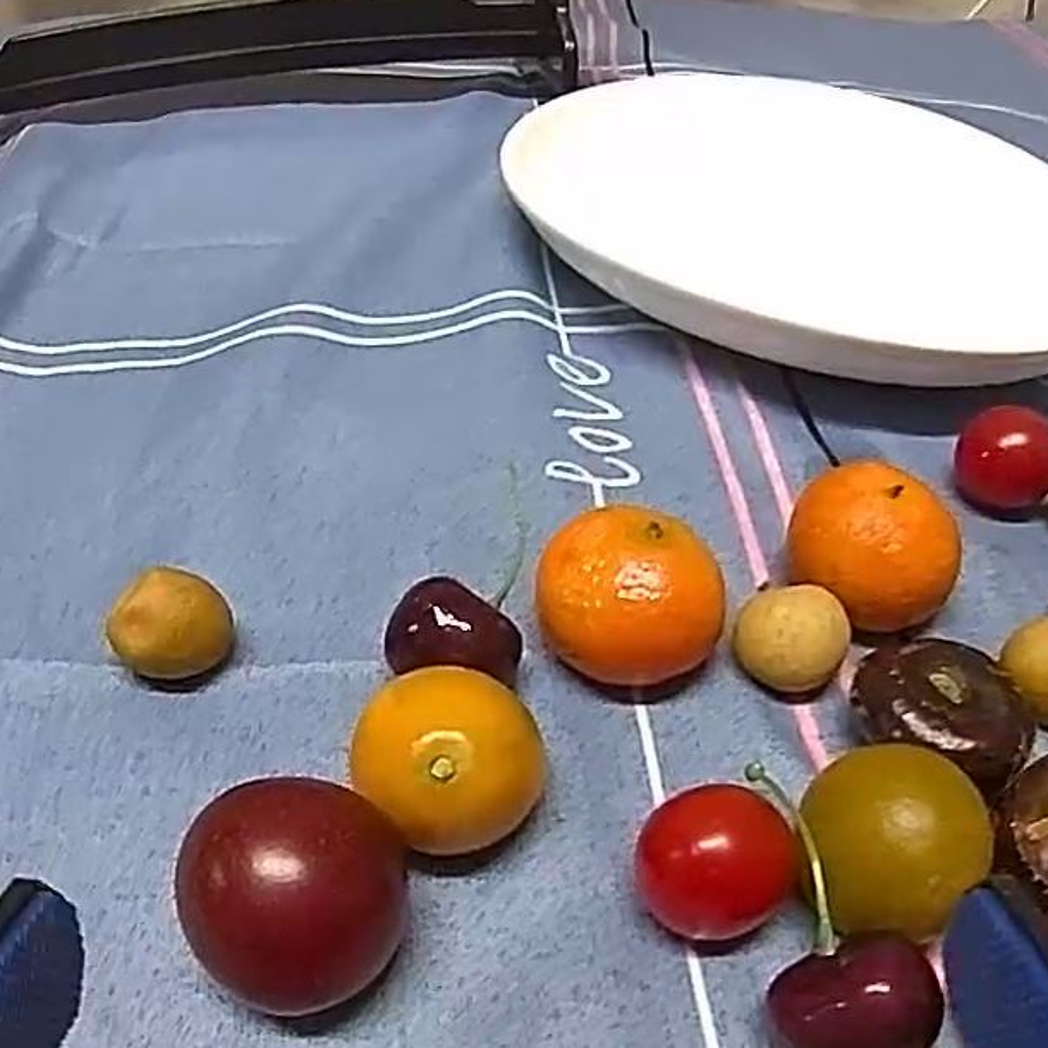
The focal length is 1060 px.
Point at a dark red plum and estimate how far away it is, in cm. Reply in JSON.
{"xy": [289, 916], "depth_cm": 16.1}
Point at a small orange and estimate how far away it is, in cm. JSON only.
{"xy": [444, 758], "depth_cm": 18.3}
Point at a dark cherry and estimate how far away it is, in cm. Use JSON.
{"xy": [853, 1011], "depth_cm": 15.6}
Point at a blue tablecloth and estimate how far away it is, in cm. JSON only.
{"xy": [11, 535], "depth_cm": 26.8}
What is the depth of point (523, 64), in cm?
55.1
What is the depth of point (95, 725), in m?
0.225
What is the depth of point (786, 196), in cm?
41.9
